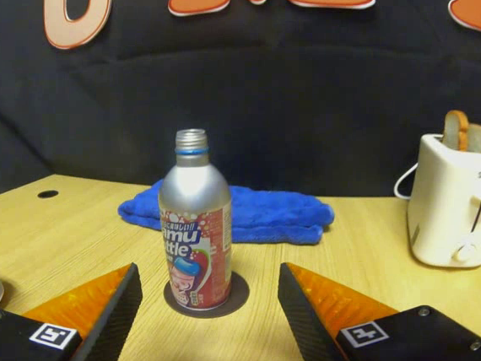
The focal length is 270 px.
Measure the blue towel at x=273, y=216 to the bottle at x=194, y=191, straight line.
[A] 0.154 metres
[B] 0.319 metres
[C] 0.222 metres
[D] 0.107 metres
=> C
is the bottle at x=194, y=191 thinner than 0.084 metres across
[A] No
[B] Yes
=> B
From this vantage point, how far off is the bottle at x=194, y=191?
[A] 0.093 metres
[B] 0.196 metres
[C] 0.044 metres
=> B
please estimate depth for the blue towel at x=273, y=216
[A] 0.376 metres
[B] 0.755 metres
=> A
